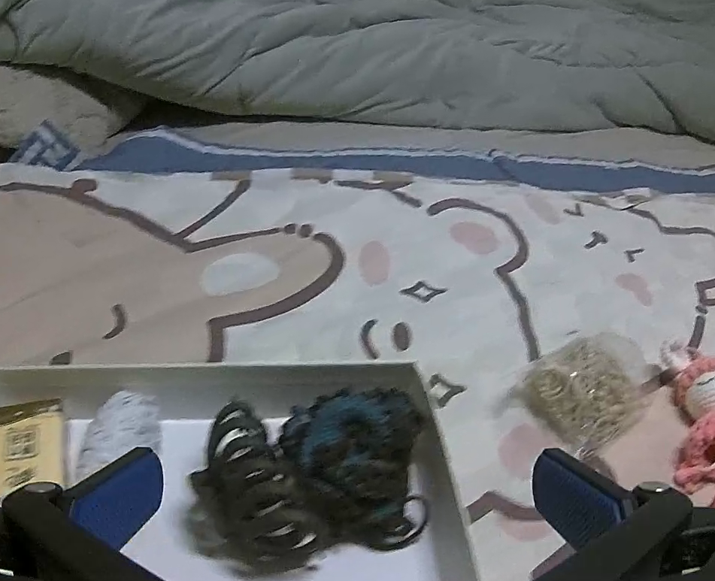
**Which of the spot at pixel x=452, y=3 and the spot at pixel x=2, y=85 is at the greater distance from the camera?**
It's the spot at pixel x=452, y=3.

**Which of the spot at pixel x=595, y=355 and the spot at pixel x=159, y=188 is at the greater distance from the camera?**
It's the spot at pixel x=159, y=188.

**Which of the spot at pixel x=682, y=339 and the spot at pixel x=49, y=361 is at the greater distance from the camera?**
It's the spot at pixel x=682, y=339.

**How far from the spot at pixel x=319, y=377 is the spot at pixel x=49, y=361?**
I get 20.8 centimeters.

**From where this photo was taken, how far away is the spot at pixel x=319, y=377?**
About 34.5 centimeters from the camera.

**I'd like to know the distance between the spot at pixel x=595, y=355 and the spot at pixel x=2, y=85.**
The distance is about 64.9 centimeters.

